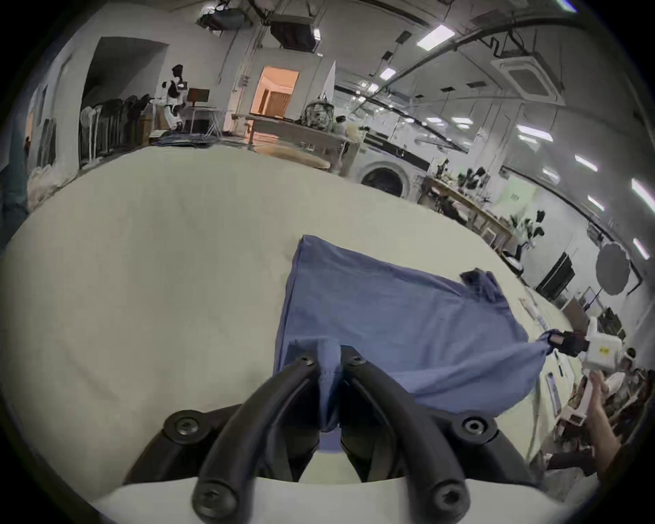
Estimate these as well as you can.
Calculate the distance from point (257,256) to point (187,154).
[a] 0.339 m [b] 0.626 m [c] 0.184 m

[b] 0.626 m

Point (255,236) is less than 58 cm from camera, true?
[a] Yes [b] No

[a] Yes

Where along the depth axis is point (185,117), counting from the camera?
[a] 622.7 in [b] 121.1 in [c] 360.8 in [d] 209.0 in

[b] 121.1 in

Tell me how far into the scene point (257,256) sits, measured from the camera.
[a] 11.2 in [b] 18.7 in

[a] 11.2 in

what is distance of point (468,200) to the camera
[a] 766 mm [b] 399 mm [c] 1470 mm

[c] 1470 mm

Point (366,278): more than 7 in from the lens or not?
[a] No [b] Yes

[b] Yes

